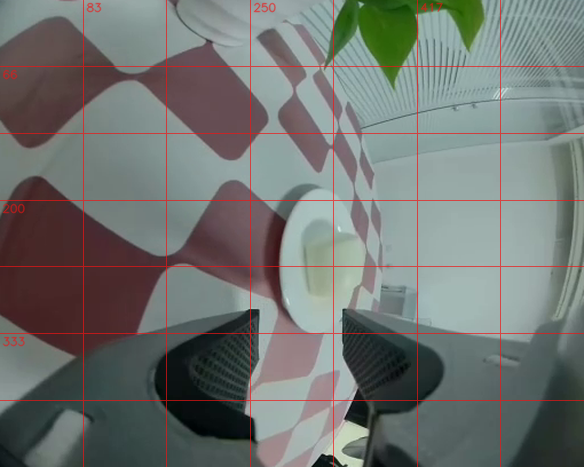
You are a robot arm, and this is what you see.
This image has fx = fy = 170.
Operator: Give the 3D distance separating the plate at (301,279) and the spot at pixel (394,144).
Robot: Approximately 146.2 cm
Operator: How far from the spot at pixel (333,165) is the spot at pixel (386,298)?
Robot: Approximately 251.0 cm
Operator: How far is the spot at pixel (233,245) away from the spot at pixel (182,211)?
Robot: Approximately 4.0 cm
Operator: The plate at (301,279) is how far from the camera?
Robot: Approximately 16.4 cm
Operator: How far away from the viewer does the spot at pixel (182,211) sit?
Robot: Approximately 9.4 cm
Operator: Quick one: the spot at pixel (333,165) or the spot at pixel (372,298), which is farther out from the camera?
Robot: The spot at pixel (372,298)
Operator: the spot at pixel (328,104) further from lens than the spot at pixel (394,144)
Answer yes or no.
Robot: No
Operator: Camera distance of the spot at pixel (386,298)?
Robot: Approximately 214.8 cm
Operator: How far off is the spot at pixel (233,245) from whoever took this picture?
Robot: Approximately 11.7 cm
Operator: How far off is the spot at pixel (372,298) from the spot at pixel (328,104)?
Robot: Approximately 37.7 cm
